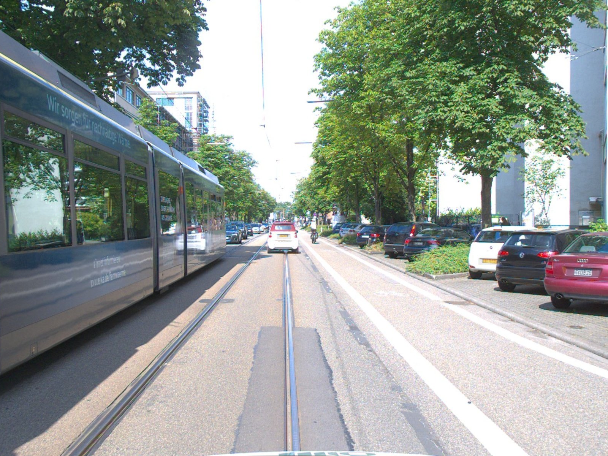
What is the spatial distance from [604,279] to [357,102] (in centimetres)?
2323

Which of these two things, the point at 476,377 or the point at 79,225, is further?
the point at 79,225

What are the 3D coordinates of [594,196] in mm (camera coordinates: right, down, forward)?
(15430, -1586, 32782)

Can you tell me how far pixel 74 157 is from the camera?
699 centimetres

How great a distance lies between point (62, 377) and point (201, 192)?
12.4 meters

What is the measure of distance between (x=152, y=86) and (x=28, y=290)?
978 inches

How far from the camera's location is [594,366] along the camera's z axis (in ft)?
23.0

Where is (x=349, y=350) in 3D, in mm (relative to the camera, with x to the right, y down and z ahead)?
(555, 1434, 7559)

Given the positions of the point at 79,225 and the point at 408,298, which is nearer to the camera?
the point at 79,225

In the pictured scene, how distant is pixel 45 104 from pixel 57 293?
1.87 m

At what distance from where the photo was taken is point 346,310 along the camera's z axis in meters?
11.0

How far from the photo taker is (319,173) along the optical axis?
60.5m

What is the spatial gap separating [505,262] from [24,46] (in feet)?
36.8

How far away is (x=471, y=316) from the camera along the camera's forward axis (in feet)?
35.2

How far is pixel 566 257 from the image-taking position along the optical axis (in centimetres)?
1095

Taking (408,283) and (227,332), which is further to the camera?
(408,283)

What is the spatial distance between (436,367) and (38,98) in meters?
4.94

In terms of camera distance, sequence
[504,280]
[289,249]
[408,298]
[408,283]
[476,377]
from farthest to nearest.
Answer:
[289,249] → [408,283] → [504,280] → [408,298] → [476,377]

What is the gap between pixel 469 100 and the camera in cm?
1837

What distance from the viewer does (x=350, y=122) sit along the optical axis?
3907 cm

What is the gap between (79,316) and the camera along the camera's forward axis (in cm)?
700

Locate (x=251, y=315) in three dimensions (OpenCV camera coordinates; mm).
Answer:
(-864, 1385, 10163)

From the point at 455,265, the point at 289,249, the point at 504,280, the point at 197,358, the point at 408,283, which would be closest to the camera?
the point at 197,358
